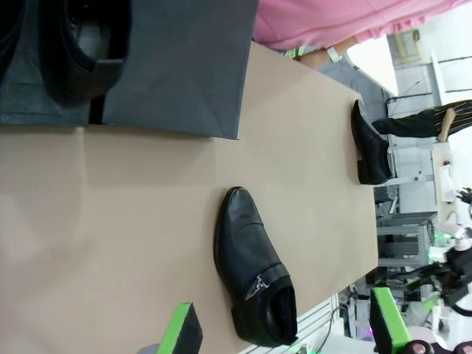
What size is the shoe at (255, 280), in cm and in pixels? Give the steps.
True size ≈ 26.0 cm
Edge pixels: (227, 192), (276, 345)
Apparent size = √((276 - 227)² + (345 - 192)²) = 161 px
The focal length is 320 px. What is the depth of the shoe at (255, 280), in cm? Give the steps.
Depth = focal length × true size / apparent size = 320 × 26.0 / 161 = 51.7 cm
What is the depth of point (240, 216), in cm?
50.9
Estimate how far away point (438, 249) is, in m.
2.418
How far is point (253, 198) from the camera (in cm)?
58.2
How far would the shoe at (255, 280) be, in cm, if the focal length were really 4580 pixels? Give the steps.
Depth = focal length × true size / apparent size = 4580 × 26.0 / 161 = 739.6 cm
